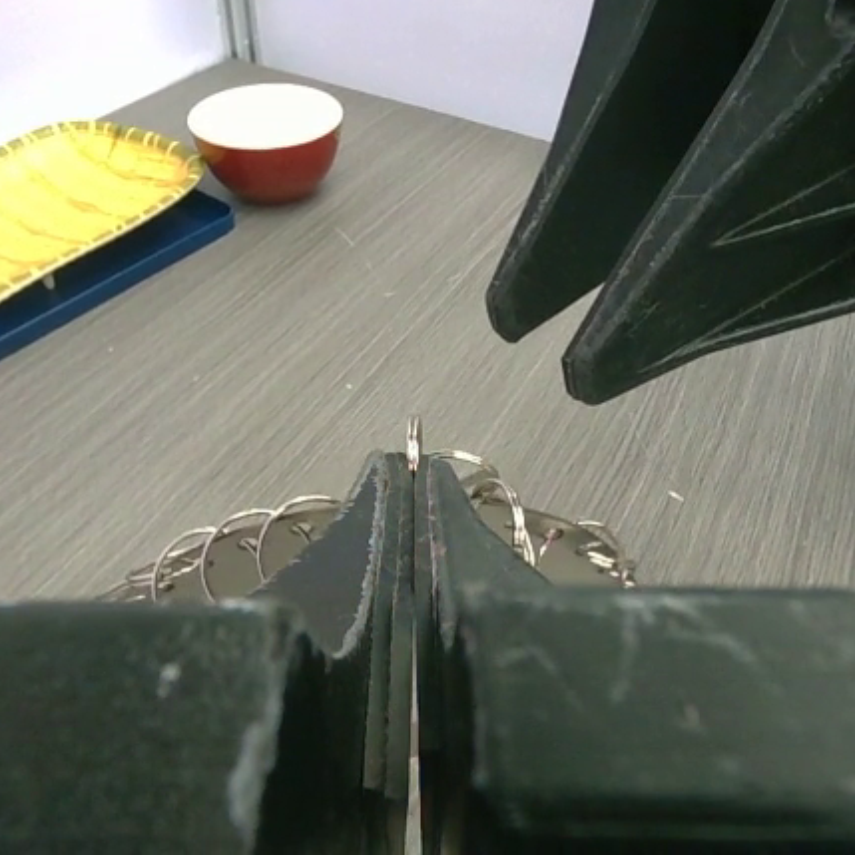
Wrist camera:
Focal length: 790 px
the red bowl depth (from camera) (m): 0.554
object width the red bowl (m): 0.102
